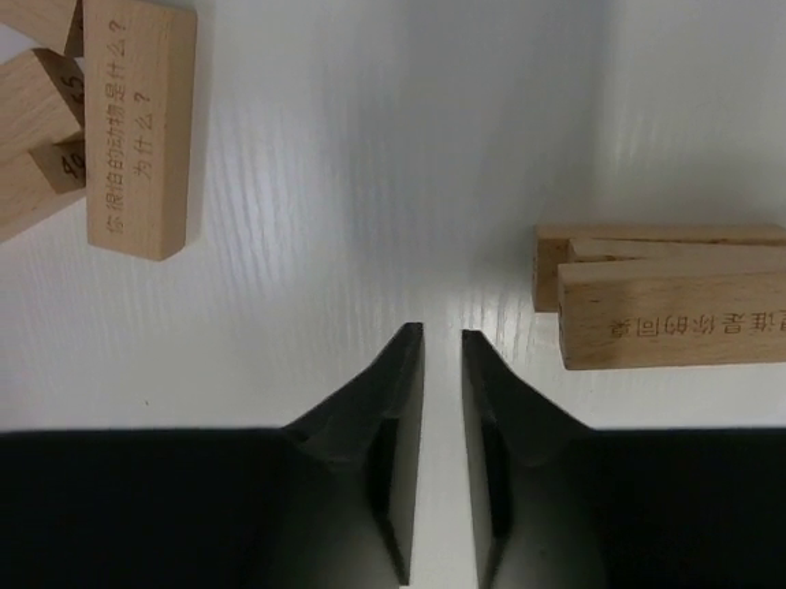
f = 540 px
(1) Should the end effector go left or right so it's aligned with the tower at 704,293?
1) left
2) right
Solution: 2
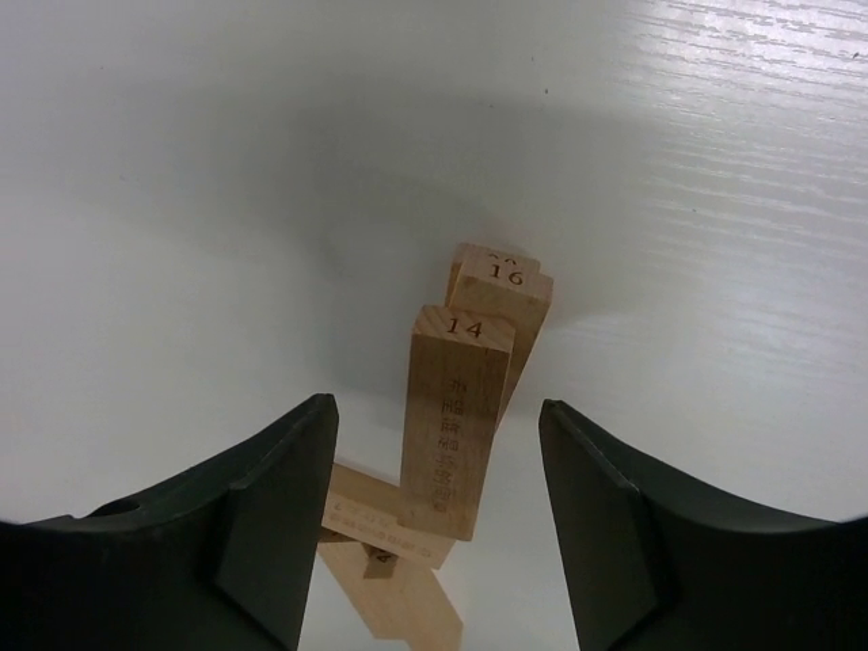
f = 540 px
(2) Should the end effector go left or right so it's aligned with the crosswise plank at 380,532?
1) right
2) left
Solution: 2
